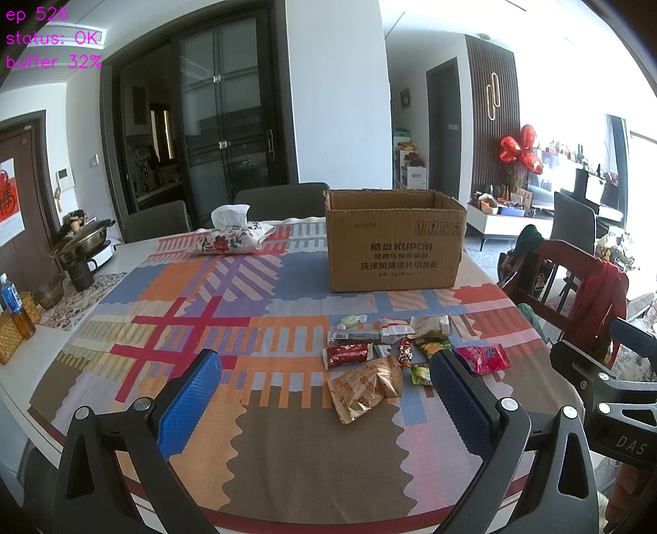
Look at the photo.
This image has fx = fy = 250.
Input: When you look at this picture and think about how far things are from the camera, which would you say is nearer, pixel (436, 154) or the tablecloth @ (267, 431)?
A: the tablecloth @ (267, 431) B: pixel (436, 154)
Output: A
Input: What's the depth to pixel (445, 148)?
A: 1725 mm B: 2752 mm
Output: B
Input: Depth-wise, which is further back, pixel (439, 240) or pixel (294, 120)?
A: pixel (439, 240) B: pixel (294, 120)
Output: B
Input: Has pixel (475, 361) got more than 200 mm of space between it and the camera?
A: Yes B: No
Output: A
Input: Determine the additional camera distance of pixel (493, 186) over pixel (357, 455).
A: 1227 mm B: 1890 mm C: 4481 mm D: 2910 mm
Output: B
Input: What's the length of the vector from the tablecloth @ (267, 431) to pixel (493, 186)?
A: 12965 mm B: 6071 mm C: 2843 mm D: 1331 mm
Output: C
